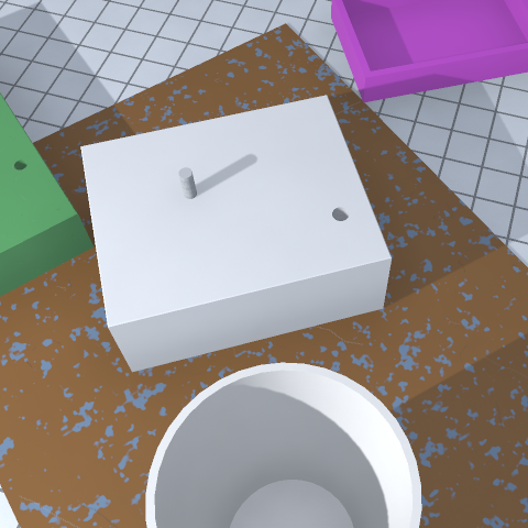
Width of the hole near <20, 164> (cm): 0.7
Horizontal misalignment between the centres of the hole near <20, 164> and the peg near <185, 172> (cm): 10.4
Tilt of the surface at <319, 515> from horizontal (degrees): 0
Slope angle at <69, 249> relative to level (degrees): 90
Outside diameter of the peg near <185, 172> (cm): 0.7
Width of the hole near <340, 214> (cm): 0.8
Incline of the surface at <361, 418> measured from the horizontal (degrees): 82
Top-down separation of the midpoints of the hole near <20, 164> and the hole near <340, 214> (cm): 17.9
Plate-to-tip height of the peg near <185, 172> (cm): 1.7
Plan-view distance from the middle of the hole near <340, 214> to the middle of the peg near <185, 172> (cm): 7.6
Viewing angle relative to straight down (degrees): 31
